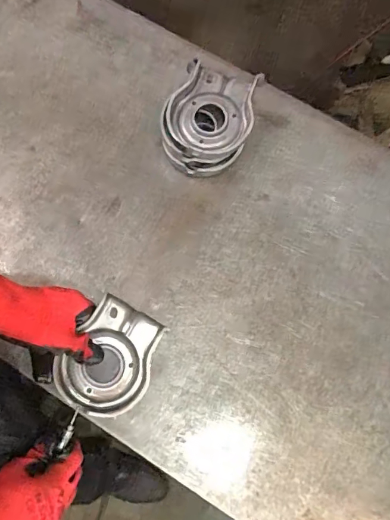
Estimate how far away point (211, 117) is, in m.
0.54
